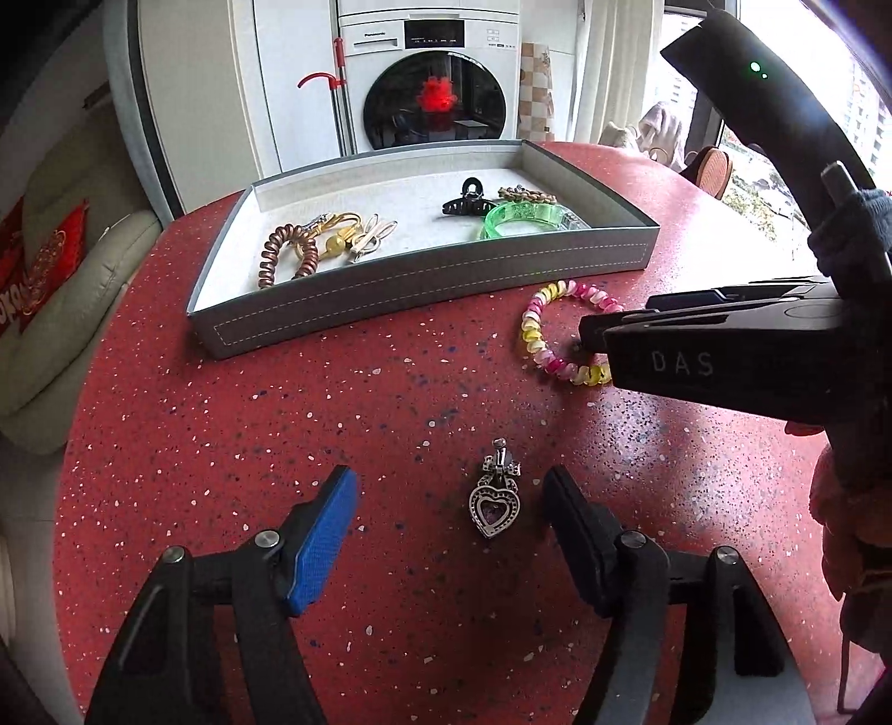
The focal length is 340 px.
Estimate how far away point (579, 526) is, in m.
0.08
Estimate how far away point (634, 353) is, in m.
0.09
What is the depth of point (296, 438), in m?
0.14
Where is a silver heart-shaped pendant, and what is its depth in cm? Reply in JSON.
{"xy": [495, 499], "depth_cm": 11.7}
